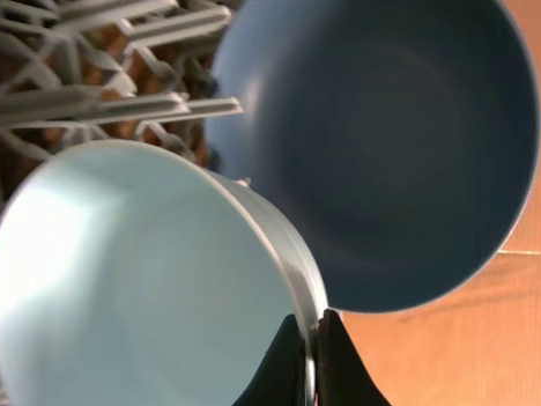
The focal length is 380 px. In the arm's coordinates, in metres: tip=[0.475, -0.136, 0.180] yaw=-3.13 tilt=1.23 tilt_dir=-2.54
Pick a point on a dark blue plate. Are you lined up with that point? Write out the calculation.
Dark blue plate: pixel (380, 140)
Spot straight below the gripper: (72, 317)
Gap right in the image ≈ 0.142 m
Gap up in the image ≈ 0.094 m
Image right, in the arm's axes = (cos(yaw), sin(yaw)) = (cos(-3.13), sin(-3.13)) = (-1.000, -0.012)
Image up, in the arm's axes = (-sin(yaw), cos(yaw)) = (0.012, -1.000)
Move = gap right × image right + gap up × image up = 0.142 × (-1.000, -0.012) + 0.094 × (0.012, -1.000) = (-0.141, -0.096) m
Goal = tip + move = (0.475, -0.136) + (-0.141, -0.096) = (0.334, -0.232) m
Length of the move = √((-0.141)² + (-0.096)²) = 0.171 m
Lined up (within 0.02 m)? 0.171 ≥ 0.02, so no
